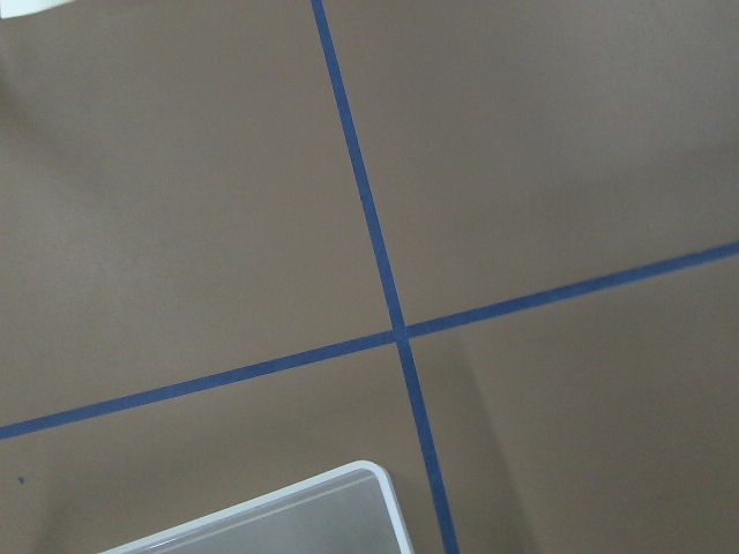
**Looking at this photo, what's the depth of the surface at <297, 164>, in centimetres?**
Approximately 45.7 cm.

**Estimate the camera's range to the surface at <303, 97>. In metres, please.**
I'd say 0.472 m.

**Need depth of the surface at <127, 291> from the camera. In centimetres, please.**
I'd say 44.6 cm.

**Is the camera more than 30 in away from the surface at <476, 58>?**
no

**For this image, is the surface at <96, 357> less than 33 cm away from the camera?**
no

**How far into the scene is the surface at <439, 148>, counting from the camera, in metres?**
Around 0.447 m.

